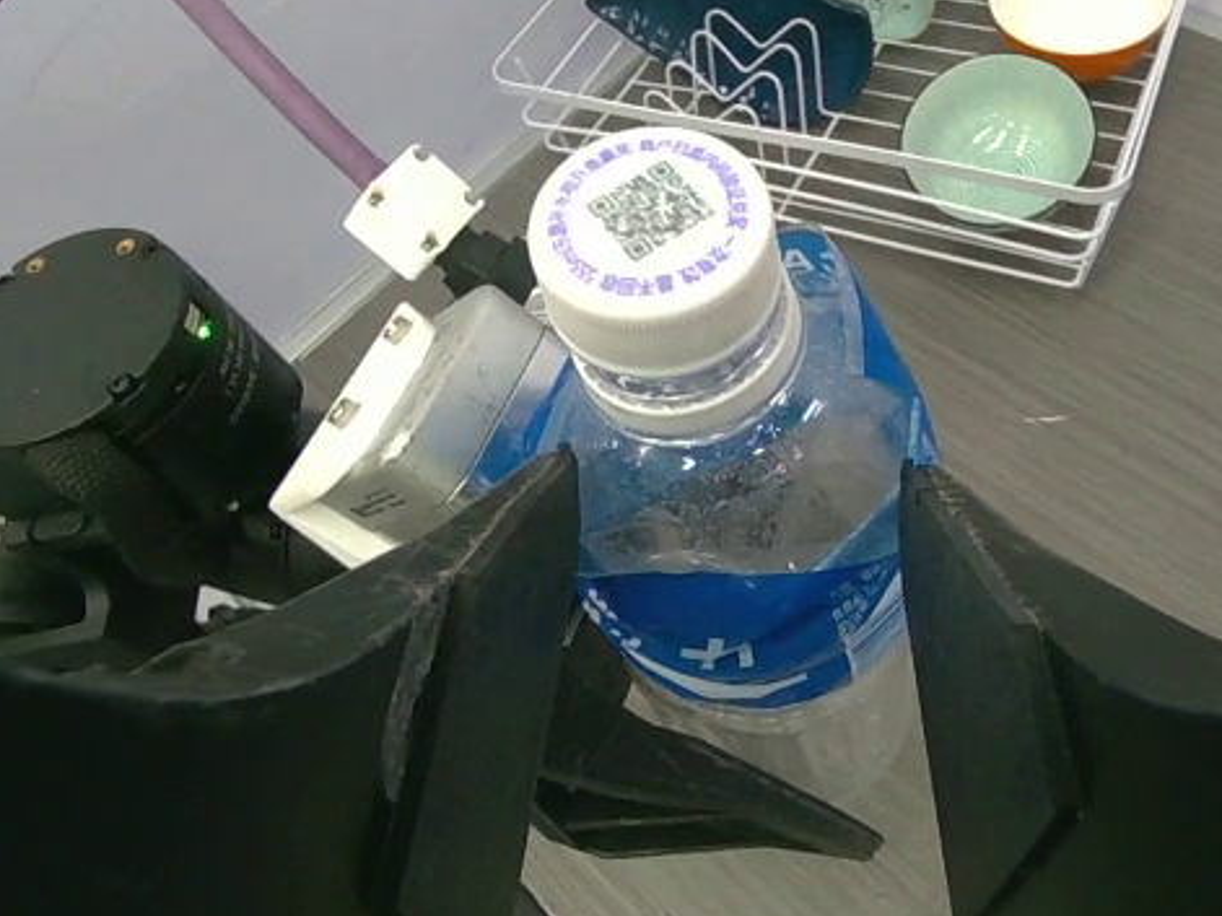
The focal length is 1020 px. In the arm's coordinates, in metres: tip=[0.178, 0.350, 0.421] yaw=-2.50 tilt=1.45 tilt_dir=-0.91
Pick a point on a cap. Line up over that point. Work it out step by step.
Cap: at (649, 237)
Going straight down, the gripper lands at: (729, 487)
Error right in the picture ≈ 0.000 m
Error up in the picture ≈ 0.009 m
Picture right, in the arm's axes = (cos(yaw), sin(yaw)) = (cos(-2.50), sin(-2.50)) = (-0.801, -0.598)
Picture up, in the arm's axes = (-sin(yaw), cos(yaw)) = (0.598, -0.801)
Move = error right * picture right + error up * picture up = 0.000 * (-0.801, -0.598) + 0.009 * (0.598, -0.801) = (0.005, -0.007) m
Goal = tip + move = (0.178, 0.350) + (0.005, -0.007) = (0.183, 0.343) m
Length of the move = sqrt(0.005^2 + (-0.007)^2) = 0.009 m
Lined up to begin with (within 0.02 m)? 0.009 < 0.02, so yes
